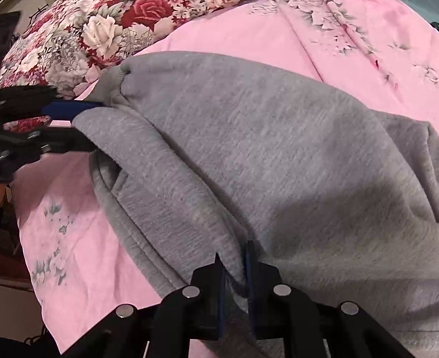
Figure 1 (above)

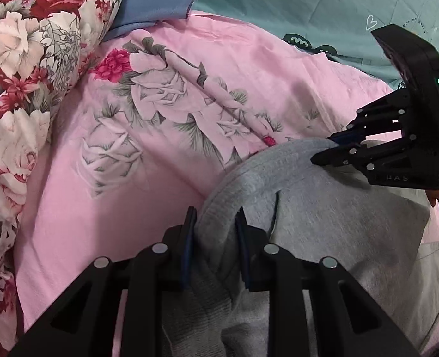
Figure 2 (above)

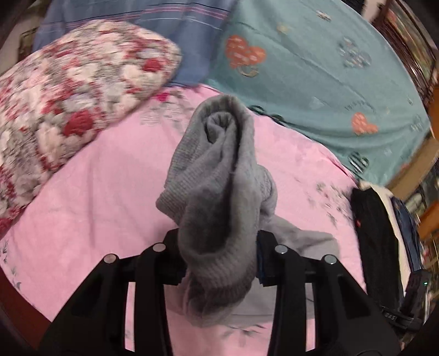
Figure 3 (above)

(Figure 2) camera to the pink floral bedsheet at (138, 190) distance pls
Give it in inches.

Around 5.2 in.

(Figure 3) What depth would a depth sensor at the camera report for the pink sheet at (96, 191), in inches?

About 9.3 in.

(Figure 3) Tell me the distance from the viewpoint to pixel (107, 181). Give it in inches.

10.2 in or so.

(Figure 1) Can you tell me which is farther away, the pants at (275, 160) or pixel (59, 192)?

Pixel (59, 192) is the farther one.

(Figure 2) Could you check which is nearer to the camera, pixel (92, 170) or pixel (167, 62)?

That would be pixel (92, 170).

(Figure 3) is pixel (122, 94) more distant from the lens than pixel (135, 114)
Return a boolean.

False

